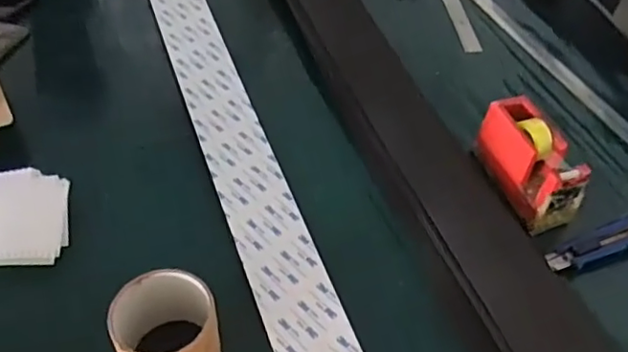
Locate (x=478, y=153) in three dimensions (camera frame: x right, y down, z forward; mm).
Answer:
(199, -27, 731)

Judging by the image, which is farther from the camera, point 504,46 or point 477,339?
point 504,46

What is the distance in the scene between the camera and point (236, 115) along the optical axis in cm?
74.3

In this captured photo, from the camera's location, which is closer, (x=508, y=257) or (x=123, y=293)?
(x=123, y=293)

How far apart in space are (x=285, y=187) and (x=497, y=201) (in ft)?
0.758

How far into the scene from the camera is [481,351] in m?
0.546

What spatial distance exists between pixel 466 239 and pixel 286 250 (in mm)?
182

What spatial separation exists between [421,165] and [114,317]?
36.5 cm

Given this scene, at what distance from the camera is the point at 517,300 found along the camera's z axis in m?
0.561

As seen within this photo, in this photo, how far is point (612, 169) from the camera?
2.512ft

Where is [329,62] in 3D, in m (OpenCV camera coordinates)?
(0.021, -0.152, 0.809)

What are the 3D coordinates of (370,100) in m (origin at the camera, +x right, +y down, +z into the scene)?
(0.071, -0.094, 0.752)

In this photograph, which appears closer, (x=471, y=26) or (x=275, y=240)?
(x=275, y=240)

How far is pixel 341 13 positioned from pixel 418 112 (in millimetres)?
204

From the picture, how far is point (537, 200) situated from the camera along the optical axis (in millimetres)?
629

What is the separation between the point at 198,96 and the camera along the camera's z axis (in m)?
0.760

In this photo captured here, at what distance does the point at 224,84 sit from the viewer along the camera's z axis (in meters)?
0.778

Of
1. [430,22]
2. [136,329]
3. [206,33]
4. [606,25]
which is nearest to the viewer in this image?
[136,329]

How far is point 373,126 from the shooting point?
28.46 inches

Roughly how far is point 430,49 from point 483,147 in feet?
0.775

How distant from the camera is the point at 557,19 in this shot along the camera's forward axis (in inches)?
67.34

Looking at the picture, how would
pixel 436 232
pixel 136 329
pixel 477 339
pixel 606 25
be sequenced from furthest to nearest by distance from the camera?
pixel 606 25, pixel 436 232, pixel 477 339, pixel 136 329

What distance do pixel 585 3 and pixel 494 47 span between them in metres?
0.906
